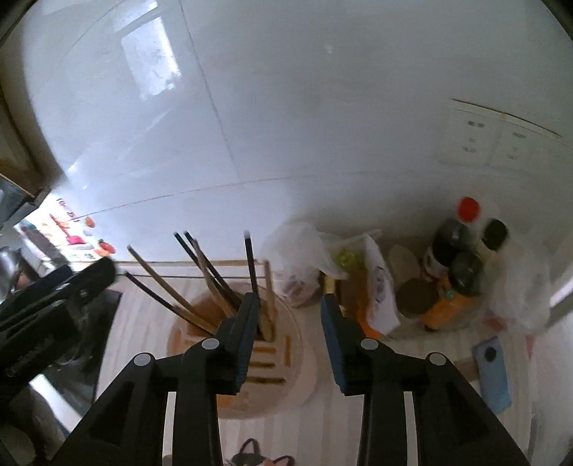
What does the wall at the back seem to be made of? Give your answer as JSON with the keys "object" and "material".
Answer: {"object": "back wall", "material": "glossy tile"}
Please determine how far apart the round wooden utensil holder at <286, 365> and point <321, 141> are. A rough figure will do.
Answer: The distance is about 241 mm.
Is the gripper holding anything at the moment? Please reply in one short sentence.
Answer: No, the gripper's black fingers are open and don't seem to be holding anything.
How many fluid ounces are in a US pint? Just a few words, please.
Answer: 16 US fluid ounces
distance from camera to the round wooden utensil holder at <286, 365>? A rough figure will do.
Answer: Roughly 179 mm.
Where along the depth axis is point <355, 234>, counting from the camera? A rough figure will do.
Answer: Estimated at 362 mm.
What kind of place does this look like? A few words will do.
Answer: A kitchen counter against a wall
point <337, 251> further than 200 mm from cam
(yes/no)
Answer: Yes.
